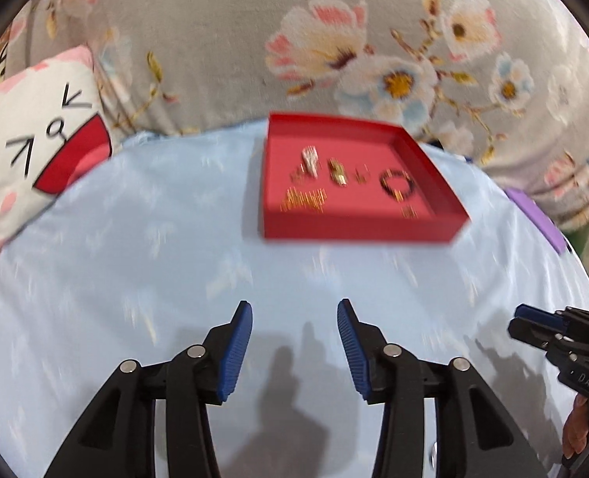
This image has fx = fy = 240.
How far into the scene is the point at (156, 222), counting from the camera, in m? 0.247 metres
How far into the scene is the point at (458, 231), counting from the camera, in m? 0.249 metres
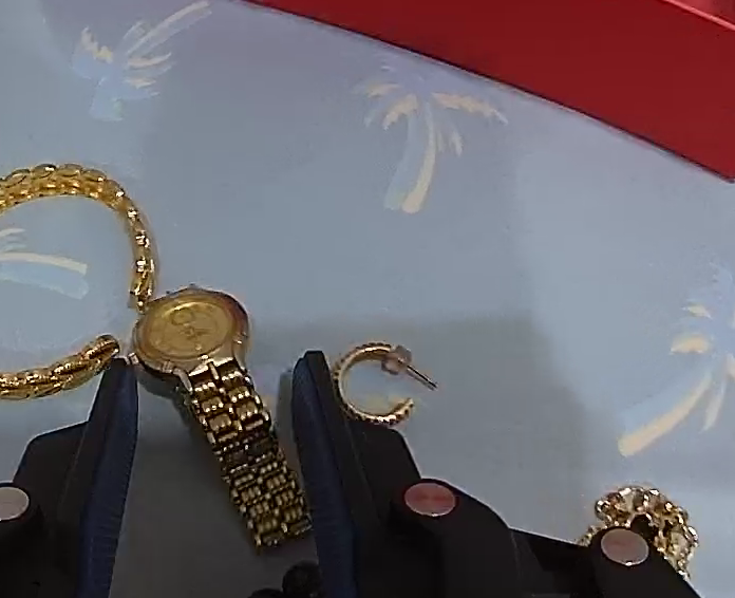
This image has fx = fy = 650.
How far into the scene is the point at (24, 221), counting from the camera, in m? 0.142 metres
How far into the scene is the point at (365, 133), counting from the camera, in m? 0.168 metres
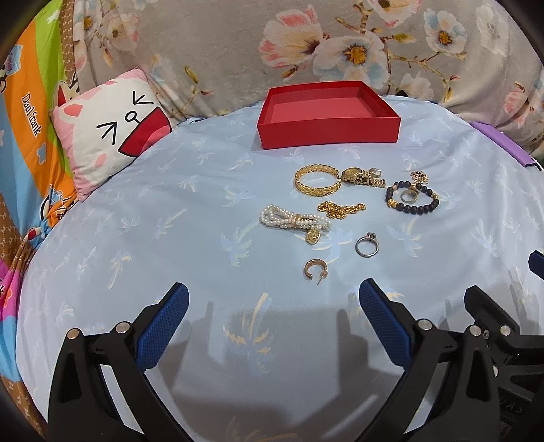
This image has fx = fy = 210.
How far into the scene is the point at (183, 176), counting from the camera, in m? 0.325 metres
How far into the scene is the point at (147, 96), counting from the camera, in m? 0.471 metres
